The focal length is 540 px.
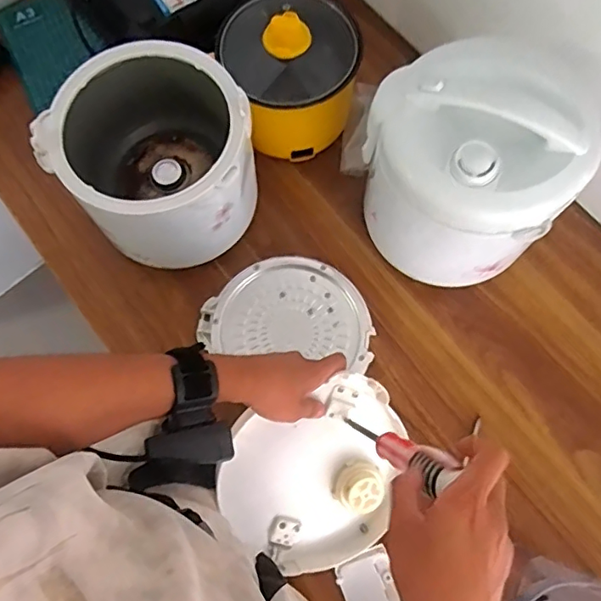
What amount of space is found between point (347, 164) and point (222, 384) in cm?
40.2

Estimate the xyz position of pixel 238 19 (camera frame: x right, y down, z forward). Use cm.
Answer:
(-7.5, -33.6, 65.8)

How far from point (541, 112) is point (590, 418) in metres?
0.361

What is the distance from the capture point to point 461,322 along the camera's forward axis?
66.7 cm

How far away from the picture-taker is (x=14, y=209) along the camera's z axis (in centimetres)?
72.4

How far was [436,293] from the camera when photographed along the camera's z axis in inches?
26.73

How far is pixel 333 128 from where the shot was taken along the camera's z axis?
0.707 meters

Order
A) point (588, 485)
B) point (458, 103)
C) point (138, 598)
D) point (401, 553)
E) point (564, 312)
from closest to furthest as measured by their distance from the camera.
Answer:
point (138, 598) → point (401, 553) → point (458, 103) → point (588, 485) → point (564, 312)

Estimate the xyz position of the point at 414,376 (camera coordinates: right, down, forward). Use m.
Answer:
(0.139, 0.093, 0.656)

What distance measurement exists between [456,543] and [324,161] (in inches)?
20.87

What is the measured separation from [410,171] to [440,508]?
31.3 cm

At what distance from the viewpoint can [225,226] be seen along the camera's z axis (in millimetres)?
622

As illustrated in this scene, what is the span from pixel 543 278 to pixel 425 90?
31.4cm

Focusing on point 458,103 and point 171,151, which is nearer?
point 458,103

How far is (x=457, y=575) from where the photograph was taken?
323mm

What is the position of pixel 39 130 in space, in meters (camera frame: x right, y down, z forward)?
(-0.266, -0.173, 0.553)

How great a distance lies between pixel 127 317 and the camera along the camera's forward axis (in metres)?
0.674

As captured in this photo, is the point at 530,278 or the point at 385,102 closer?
the point at 385,102

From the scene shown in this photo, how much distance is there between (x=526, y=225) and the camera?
0.513 meters

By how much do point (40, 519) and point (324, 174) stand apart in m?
0.565

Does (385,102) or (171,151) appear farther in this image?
(171,151)

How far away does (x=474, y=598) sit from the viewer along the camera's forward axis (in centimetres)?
31.6

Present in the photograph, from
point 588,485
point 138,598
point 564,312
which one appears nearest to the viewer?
point 138,598
